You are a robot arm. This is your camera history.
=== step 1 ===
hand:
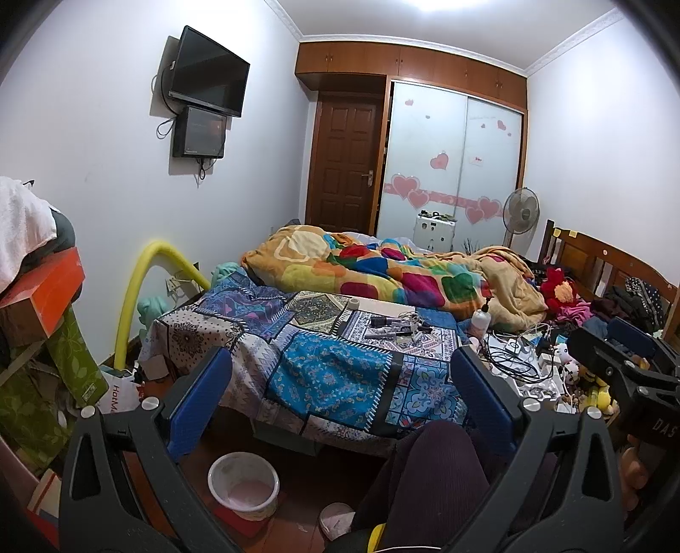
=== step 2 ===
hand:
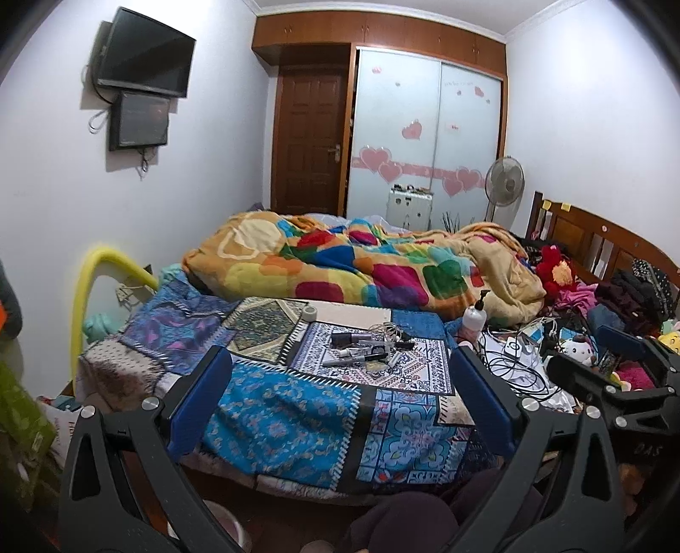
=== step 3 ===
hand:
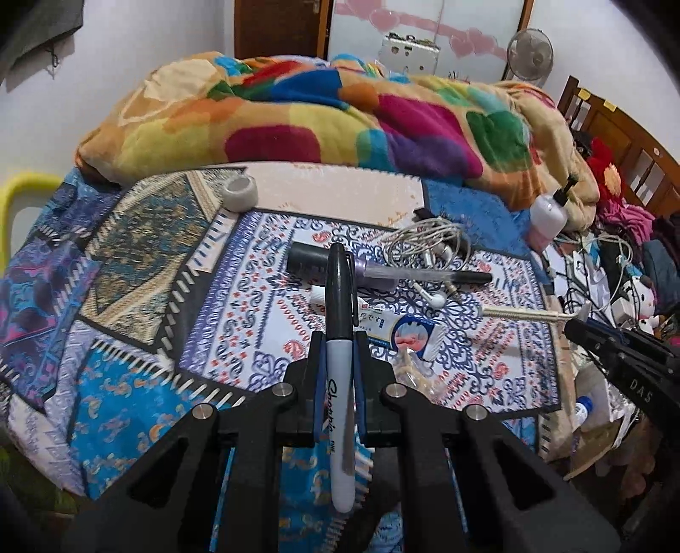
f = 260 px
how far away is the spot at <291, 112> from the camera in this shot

It's about 32.7cm away.

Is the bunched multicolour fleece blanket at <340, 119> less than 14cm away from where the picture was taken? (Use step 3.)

No.

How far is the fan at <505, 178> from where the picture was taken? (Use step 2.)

Roughly 165.1cm.

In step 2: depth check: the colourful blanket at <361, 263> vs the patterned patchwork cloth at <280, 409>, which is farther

I think the colourful blanket.

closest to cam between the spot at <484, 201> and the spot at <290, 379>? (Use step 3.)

The spot at <290, 379> is closer to the camera.

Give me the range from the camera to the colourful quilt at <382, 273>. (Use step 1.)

Somewhere near 101.7cm.

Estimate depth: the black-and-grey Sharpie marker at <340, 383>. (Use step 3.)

Roughly 10.2cm from the viewpoint.

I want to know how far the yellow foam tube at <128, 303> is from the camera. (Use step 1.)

92.7cm or so.

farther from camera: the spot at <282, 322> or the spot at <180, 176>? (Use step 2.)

The spot at <180, 176>, I'd say.

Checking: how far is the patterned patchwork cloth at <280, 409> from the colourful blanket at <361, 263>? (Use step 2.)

approx 51.3cm

